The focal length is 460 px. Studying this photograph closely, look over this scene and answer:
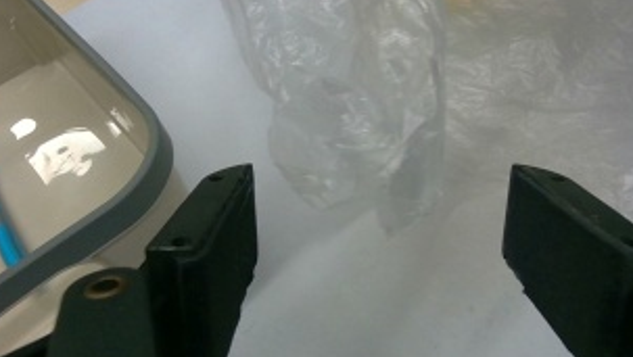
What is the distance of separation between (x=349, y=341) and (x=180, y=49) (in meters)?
0.259

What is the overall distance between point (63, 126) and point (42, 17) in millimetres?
77

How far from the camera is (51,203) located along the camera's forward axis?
290mm

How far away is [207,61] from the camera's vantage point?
13.67 inches

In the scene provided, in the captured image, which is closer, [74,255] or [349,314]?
[74,255]

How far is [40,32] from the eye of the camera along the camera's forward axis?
34.3 cm

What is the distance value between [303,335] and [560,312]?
16.1 cm

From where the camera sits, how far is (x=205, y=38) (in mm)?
363

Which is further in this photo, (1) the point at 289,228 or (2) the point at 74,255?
(1) the point at 289,228

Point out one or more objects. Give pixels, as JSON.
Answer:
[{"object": "bag", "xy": [352, 72]}]

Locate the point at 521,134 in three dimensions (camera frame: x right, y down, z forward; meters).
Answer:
(0.125, -0.027, 0.268)

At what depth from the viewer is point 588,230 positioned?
7.3 cm

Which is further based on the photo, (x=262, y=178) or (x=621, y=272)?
(x=262, y=178)

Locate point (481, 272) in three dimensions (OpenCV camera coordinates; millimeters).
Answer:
(85, 48, 228)

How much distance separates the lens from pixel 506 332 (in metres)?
0.211

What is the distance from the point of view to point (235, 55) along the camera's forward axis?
347 mm

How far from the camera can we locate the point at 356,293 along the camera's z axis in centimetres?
23.3

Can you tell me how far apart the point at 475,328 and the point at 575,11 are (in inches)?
9.69
